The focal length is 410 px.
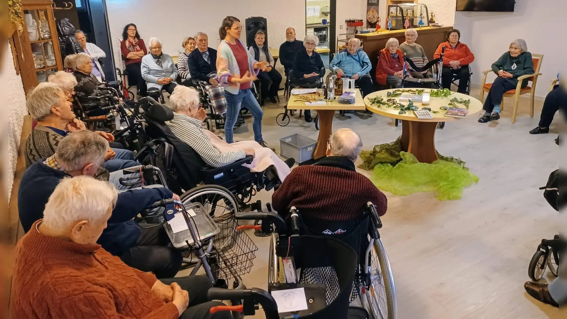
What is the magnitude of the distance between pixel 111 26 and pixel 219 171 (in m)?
4.95

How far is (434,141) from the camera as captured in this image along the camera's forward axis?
14.9 ft

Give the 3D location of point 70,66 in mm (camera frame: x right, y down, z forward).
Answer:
(-2169, -947, 4211)

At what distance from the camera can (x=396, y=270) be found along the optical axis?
256cm

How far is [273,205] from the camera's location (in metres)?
2.05

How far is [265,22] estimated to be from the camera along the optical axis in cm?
717

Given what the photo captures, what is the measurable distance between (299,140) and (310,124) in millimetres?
1243

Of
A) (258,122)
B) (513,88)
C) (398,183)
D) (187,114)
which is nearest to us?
(187,114)

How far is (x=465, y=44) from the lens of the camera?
21.0 ft

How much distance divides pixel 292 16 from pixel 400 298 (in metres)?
6.48

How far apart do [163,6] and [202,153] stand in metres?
5.00

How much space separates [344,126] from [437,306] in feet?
10.7

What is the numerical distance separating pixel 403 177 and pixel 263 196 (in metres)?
1.26

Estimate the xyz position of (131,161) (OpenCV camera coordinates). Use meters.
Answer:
(-1.01, 0.02, 2.74)

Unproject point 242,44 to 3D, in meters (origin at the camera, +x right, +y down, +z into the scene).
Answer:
(-0.40, -1.13, 4.07)

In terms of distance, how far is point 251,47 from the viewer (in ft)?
20.4

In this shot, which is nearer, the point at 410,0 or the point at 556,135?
the point at 556,135

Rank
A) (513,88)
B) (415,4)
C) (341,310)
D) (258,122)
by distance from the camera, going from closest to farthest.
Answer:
(341,310) < (258,122) < (513,88) < (415,4)

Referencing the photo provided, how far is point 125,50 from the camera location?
6484 mm

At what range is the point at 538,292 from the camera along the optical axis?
228 cm

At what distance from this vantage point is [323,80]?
5.91 m

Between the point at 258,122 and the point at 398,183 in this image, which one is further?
the point at 258,122
